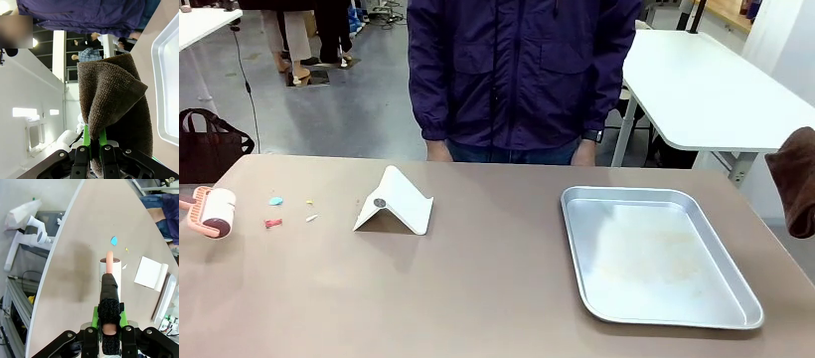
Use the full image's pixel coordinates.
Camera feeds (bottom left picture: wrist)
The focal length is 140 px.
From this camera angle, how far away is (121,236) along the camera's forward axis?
363mm

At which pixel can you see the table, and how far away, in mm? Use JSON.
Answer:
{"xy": [91, 223], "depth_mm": 282}

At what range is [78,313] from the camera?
0.320 metres

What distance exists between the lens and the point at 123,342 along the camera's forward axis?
8.5 cm

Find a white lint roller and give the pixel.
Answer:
[117,274]

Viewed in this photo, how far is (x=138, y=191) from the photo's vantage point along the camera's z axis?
66.20 inches

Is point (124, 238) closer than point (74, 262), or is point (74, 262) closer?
point (74, 262)

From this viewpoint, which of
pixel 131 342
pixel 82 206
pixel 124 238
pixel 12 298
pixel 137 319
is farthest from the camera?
pixel 12 298

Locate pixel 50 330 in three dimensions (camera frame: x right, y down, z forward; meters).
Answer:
(-0.089, 0.139, 0.274)

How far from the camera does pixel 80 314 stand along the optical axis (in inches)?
12.85

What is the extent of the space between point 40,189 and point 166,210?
3.155ft

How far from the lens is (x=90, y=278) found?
0.320 metres

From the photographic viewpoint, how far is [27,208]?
823mm

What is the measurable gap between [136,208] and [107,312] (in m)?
0.369

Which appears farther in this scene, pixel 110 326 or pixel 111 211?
pixel 111 211

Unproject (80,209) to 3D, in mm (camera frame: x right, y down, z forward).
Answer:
(-19, -118, 256)

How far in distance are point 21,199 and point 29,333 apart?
101.1 cm

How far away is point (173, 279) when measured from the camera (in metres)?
0.885

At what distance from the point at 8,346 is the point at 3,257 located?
0.652m

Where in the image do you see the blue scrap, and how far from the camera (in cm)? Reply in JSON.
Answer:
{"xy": [113, 240], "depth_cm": 34.5}
